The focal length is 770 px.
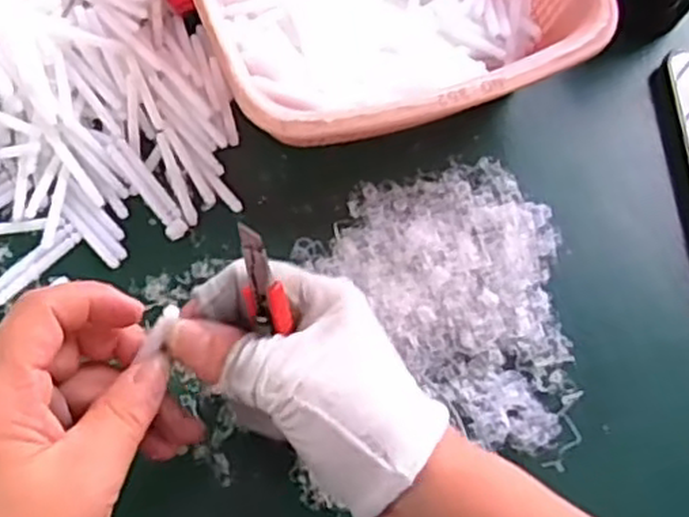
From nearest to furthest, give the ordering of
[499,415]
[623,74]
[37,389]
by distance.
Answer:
[37,389] → [499,415] → [623,74]

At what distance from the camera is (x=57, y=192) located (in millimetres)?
420

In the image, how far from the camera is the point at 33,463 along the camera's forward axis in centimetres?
25.9

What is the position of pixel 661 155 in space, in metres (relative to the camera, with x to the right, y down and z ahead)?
(0.183, -0.062, 0.485)

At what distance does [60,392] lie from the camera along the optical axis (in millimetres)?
302

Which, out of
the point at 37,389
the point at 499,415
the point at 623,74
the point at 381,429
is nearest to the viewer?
the point at 37,389

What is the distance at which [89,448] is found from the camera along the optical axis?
272mm

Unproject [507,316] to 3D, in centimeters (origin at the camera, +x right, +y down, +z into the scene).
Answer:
(8.3, 2.9, 42.7)

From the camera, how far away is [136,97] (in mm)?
435

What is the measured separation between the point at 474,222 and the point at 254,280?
6.88 inches

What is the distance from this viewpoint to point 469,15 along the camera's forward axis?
1.513 feet

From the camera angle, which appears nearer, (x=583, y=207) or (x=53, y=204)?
(x=53, y=204)

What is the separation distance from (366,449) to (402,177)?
19.8cm

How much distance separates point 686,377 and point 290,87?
26.1 cm

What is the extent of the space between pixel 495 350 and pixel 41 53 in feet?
0.986

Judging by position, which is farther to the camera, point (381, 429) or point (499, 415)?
point (499, 415)

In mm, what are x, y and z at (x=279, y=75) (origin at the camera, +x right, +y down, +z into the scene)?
(-37, -102, 420)

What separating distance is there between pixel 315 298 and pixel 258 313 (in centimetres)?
2.4

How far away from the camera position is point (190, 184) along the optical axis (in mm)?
436

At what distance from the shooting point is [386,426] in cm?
30.6

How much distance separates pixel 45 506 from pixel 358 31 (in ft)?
1.013

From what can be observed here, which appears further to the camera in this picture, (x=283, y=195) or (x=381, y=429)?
(x=283, y=195)

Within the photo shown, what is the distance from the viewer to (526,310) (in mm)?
430
